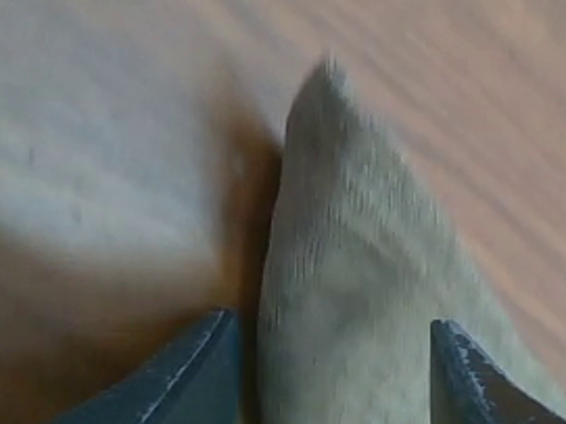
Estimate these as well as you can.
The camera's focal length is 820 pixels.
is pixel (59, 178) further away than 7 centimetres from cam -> Yes
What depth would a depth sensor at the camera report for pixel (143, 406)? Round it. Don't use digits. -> Ten centimetres
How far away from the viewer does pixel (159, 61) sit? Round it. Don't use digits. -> Fifteen centimetres
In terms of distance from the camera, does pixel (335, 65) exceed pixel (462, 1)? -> No
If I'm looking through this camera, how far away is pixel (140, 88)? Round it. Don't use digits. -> Fourteen centimetres
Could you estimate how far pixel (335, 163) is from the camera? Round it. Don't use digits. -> Sixteen centimetres
